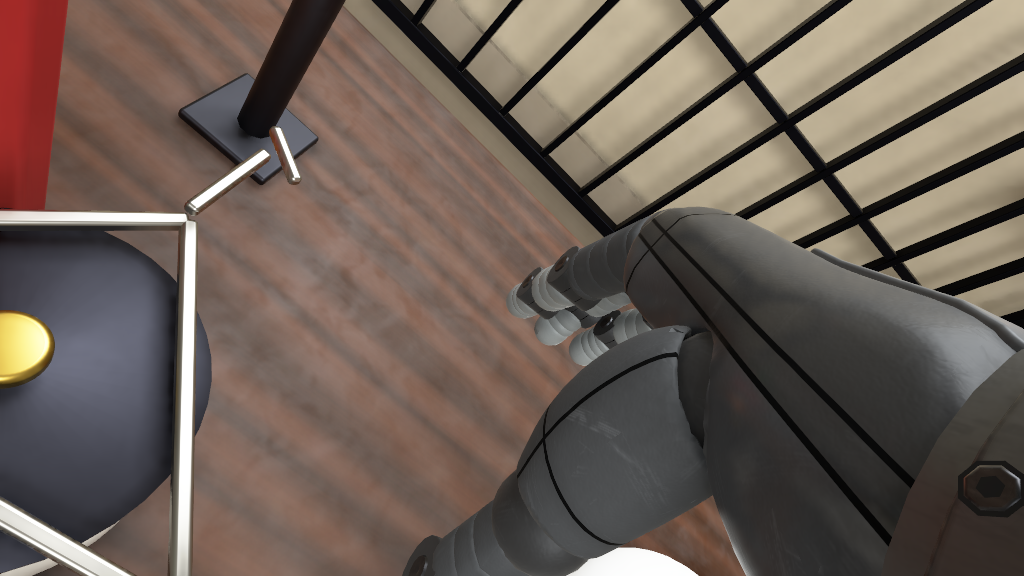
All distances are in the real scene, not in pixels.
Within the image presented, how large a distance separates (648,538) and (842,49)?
146.5 cm

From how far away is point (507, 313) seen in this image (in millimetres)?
712

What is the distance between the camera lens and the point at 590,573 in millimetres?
307

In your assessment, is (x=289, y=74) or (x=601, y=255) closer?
(x=601, y=255)

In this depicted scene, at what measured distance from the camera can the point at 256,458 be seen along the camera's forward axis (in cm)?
45.5

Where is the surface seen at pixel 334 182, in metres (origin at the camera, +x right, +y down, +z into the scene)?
(-0.201, -0.120, 0.623)

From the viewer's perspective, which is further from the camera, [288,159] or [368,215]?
[368,215]

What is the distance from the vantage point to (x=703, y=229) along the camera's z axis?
9.6cm

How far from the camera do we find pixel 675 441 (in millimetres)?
73

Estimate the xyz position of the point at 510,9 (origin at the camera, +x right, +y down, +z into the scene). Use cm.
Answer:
(-0.4, -82.1, 162.1)

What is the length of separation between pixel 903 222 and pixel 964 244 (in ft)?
0.637

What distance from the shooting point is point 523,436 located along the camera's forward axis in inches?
25.37

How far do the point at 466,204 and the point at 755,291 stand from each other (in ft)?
2.272

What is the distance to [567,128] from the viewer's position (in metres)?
1.819

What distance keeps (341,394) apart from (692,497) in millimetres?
491

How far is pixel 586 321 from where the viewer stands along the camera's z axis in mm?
181

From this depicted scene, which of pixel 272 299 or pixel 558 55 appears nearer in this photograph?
pixel 272 299

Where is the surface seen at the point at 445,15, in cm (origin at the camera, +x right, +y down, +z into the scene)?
(-21.8, -89.2, 180.0)

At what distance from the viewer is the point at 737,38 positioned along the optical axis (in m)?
1.580

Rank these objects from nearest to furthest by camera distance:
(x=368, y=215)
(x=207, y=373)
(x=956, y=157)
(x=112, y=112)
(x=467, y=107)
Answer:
(x=207, y=373), (x=112, y=112), (x=368, y=215), (x=956, y=157), (x=467, y=107)

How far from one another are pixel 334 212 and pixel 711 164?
1454mm

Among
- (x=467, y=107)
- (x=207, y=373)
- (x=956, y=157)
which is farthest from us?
(x=467, y=107)

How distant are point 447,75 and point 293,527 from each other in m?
1.644
